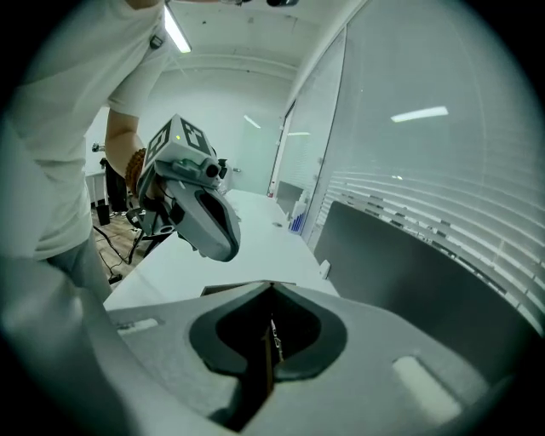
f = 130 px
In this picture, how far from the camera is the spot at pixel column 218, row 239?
roughly 111 millimeters

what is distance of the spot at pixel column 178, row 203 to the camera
roughly 110 millimeters

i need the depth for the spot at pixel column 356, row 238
roughly 305 millimeters

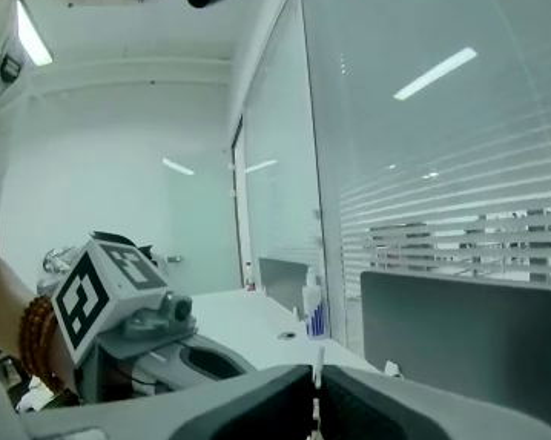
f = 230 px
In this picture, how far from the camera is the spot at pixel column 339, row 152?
roughly 627 millimeters

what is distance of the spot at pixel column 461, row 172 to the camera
roughly 303 millimeters

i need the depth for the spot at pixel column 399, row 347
roughly 391 millimeters

